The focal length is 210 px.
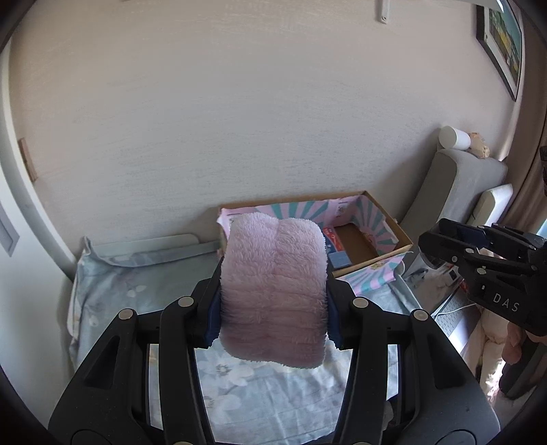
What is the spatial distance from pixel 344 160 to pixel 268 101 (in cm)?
18.7

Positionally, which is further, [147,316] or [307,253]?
[307,253]

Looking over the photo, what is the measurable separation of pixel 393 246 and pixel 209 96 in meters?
0.408

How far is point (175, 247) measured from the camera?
0.406 m

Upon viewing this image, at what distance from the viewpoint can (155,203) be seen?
32.9cm

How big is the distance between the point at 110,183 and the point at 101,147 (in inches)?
2.61

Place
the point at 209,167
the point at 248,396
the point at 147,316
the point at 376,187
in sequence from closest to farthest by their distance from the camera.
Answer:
1. the point at 147,316
2. the point at 248,396
3. the point at 209,167
4. the point at 376,187

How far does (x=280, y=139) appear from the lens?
1.050 feet

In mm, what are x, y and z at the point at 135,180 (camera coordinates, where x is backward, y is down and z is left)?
(-285, -71, 220)

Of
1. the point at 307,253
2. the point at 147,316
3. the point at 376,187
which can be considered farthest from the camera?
the point at 376,187

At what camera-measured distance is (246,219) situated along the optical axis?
0.112 m

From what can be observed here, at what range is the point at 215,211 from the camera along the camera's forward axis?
1.248 ft

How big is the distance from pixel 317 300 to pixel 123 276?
43.3 centimetres

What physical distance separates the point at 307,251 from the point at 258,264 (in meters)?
0.025

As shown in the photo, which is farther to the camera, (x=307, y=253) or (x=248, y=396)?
(x=248, y=396)

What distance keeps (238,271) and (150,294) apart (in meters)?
0.346

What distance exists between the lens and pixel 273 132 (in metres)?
0.310

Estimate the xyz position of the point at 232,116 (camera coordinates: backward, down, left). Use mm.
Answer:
(-279, -158, 57)

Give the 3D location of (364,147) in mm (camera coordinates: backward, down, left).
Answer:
(-370, -151, -186)

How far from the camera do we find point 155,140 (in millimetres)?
259

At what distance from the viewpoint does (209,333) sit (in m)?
0.068

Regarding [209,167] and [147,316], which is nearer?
[147,316]

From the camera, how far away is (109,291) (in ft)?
1.052
